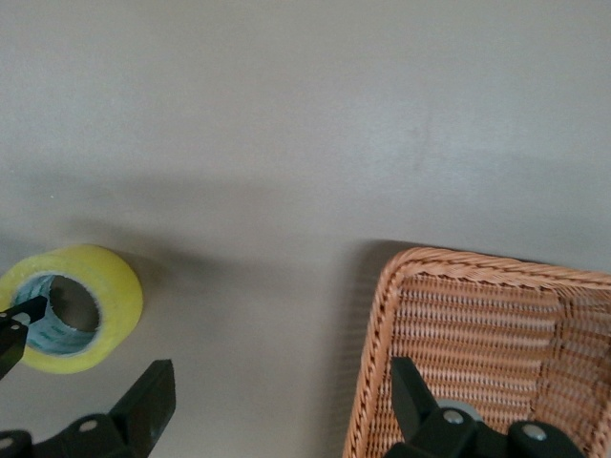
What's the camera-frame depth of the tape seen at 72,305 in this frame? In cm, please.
Measured from the camera, the tape seen at 72,305 is 33.9 cm away.
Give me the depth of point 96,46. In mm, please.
Point 96,46 sits 311 mm from the camera.
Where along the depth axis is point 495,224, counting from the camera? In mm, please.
Point 495,224 sits 351 mm from the camera.
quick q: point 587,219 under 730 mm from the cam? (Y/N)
Y
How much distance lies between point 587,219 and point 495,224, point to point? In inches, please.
distance from point 587,219 to point 495,224 is roughly 3.6 in
